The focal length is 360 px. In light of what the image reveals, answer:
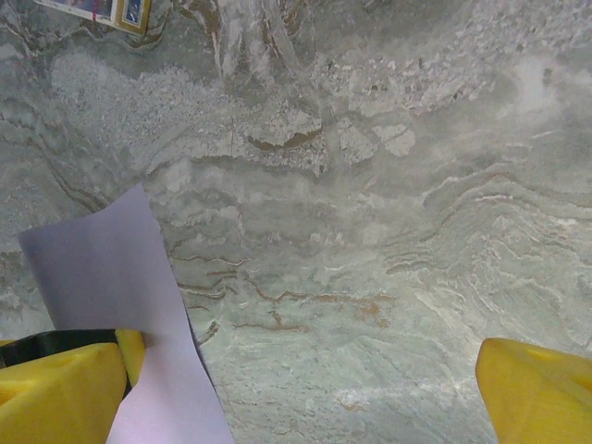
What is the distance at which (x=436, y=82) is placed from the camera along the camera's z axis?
13.0 cm

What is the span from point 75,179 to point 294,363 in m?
0.208

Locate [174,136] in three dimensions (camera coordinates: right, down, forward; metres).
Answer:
(-0.069, -0.049, 0.203)

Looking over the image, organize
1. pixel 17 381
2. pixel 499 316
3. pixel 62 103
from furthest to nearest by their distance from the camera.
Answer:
pixel 62 103, pixel 499 316, pixel 17 381

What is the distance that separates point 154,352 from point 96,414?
0.168 m

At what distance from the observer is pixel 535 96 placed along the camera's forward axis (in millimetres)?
115

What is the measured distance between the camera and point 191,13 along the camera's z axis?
0.609 ft

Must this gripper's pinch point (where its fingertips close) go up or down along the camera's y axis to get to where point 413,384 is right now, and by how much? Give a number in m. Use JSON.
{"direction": "down", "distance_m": 0.031}

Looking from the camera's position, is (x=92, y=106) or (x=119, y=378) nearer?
(x=119, y=378)

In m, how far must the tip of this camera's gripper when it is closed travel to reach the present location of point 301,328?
0.082

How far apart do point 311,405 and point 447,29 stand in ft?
0.564

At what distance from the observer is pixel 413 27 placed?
0.131 metres

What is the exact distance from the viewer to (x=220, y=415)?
0.212 meters

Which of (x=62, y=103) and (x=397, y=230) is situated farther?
(x=62, y=103)

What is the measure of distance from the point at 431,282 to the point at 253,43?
132 mm

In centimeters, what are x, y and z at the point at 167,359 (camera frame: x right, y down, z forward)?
(-8.3, 8.8, 23.1)

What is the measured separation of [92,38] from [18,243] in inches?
8.16

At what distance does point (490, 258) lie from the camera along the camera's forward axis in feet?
0.418

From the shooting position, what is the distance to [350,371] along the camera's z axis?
0.534 ft

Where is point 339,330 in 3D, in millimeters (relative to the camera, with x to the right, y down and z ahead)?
(19, 49, 163)

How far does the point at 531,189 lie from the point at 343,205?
0.068 metres

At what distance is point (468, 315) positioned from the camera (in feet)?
0.439

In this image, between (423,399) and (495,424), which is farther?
(423,399)

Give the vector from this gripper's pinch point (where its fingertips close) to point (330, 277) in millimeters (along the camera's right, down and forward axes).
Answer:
(14, -11, 69)

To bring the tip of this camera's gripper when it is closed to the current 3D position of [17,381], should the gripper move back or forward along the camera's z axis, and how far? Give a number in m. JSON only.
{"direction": "back", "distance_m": 0.021}

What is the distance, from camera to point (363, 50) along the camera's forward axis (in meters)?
0.142

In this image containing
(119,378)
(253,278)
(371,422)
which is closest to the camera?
(119,378)
